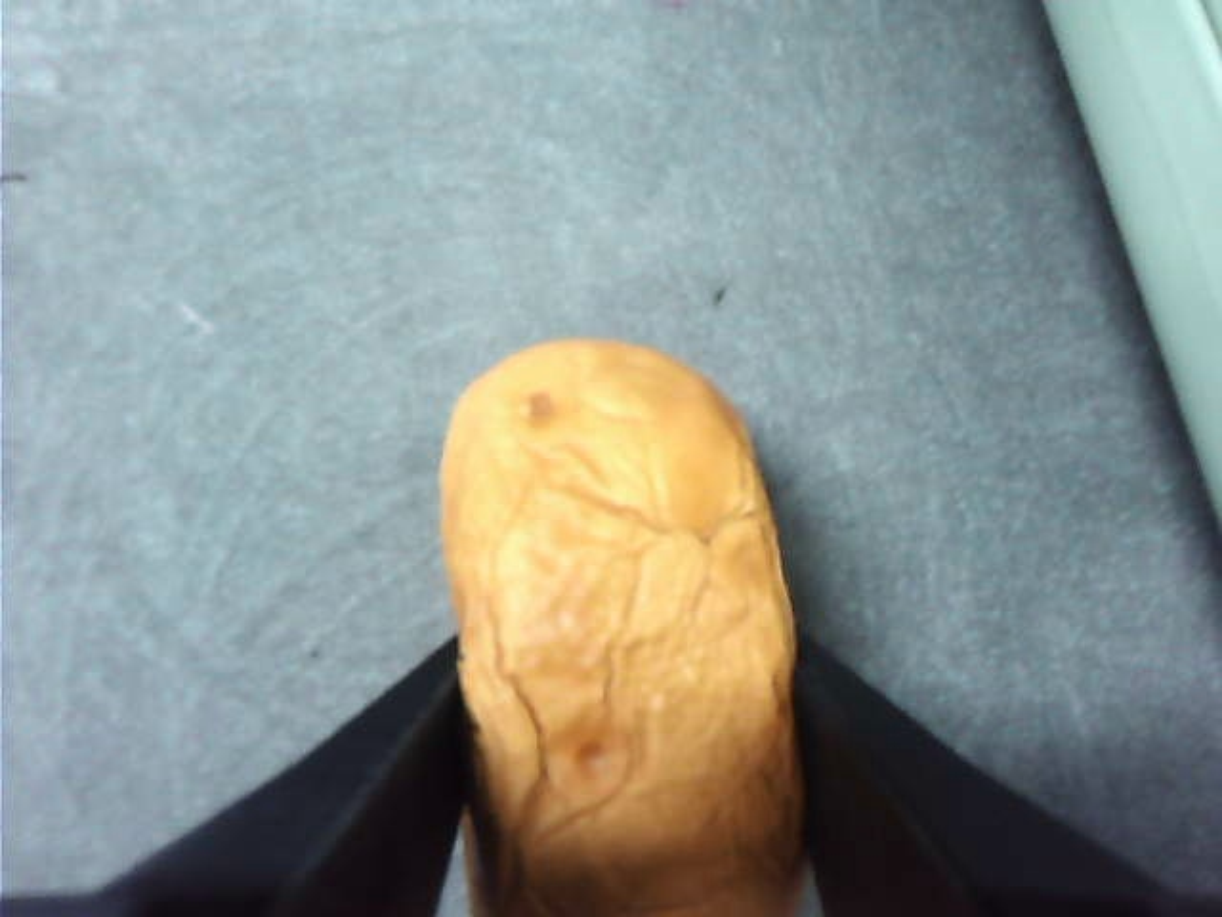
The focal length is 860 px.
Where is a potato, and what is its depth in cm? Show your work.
Location: (600, 497)
Endpoints: (460, 644), (793, 618)
Size in pixels = sqrt((793 - 460)^2 + (644 - 618)^2) = 334 px
Real size ≈ 4.1 cm
Distance = focal length * real size / size in pixels = 860 * 4.1 / 334 = 10.6 cm
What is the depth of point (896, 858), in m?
0.08
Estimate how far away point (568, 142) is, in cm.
17.6
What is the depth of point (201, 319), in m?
0.16
